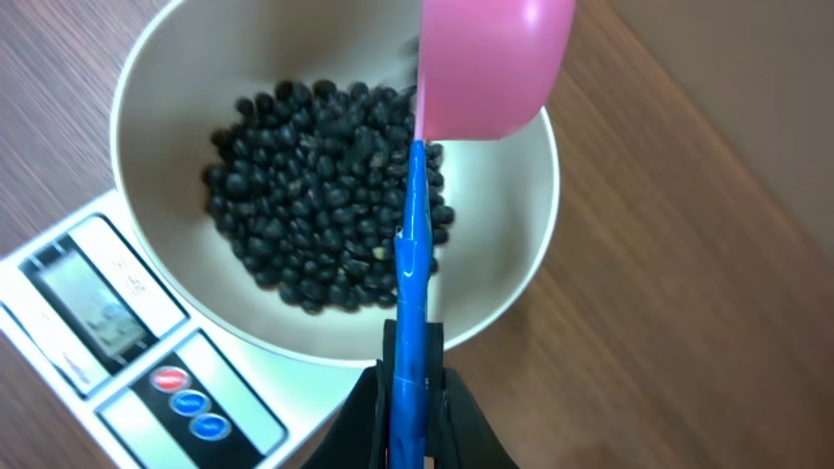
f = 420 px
Can you tell me which way the gripper should slide sideways to line up with the white scale at (186, 399)?
left
Hey, if someone wanted to slide the display so it lines up with the gripper, would they push it right or left in the photo?
right
In this photo, is the gripper on the left or the right side of the round plain white bowl at (218, 47)?
right
When the round plain white bowl at (218, 47) is moved to the white scale at (186, 399), is the motion up or down in the image?
down
I need the image direction: is the display up or down from the white scale at (186, 399) in this shot?
up
